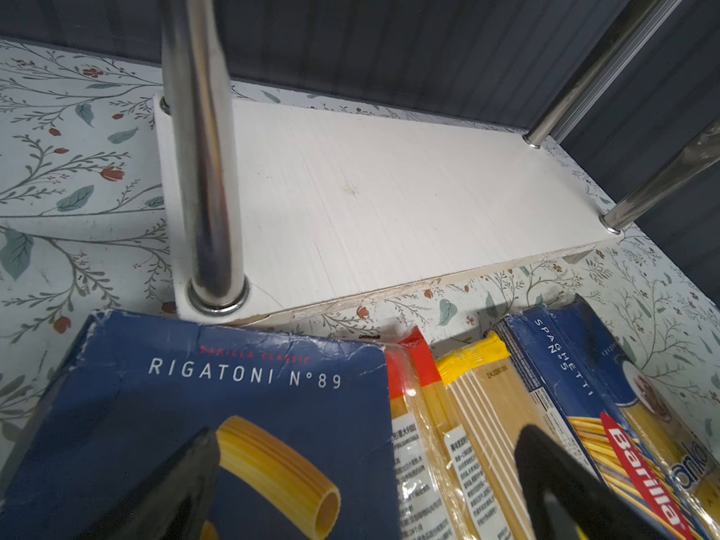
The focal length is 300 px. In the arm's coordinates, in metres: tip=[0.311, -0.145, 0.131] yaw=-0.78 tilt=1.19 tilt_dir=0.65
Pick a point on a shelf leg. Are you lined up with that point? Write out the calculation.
Shelf leg: pixel (201, 163)
Going straight down, the gripper lands at: (325, 474)
Gap right in the picture ≈ -0.063 m
Gap up in the picture ≈ 0.061 m
Picture right, in the arm's axes = (cos(yaw), sin(yaw)) = (cos(-0.78), sin(-0.78)) = (0.711, -0.703)
Picture up, in the arm's axes = (-sin(yaw), cos(yaw)) = (0.703, 0.711)
Move = gap right × picture right + gap up × picture up = -0.063 × (0.711, -0.703) + 0.061 × (0.703, 0.711) = (-0.002, 0.088) m
New position = tip + move = (0.311, -0.145) + (-0.002, 0.088) = (0.309, -0.057) m
Length of the move = √((-0.002)² + 0.088²) = 0.088 m
Lined up (within 0.02 m)? 0.088 ≥ 0.02, so no
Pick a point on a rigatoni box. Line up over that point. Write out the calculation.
Rigatoni box: pixel (197, 374)
Going straight down, the gripper lands at: (325, 474)
Gap right in the picture ≈ -0.063 m
Gap up in the picture ≈ 0.034 m
Picture right, in the arm's axes = (cos(yaw), sin(yaw)) = (cos(-0.78), sin(-0.78)) = (0.711, -0.703)
Picture up, in the arm's axes = (-sin(yaw), cos(yaw)) = (0.703, 0.711)
Move = gap right × picture right + gap up × picture up = -0.063 × (0.711, -0.703) + 0.034 × (0.703, 0.711) = (-0.021, 0.068) m
New position = tip + move = (0.311, -0.145) + (-0.021, 0.068) = (0.290, -0.077) m
Length of the move = √((-0.021)² + 0.068²) = 0.071 m
Already lined up (within 0.02 m)? 0.071 ≥ 0.02, so no
